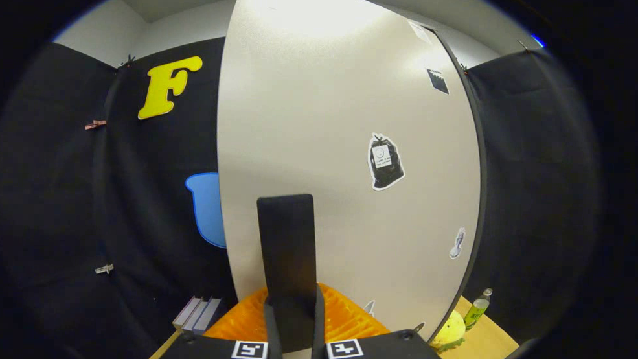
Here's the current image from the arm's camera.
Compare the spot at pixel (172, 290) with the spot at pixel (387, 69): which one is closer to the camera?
the spot at pixel (387, 69)
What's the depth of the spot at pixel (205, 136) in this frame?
62.0cm
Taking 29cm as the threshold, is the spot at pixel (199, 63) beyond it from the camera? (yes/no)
yes
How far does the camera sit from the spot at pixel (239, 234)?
13.4cm
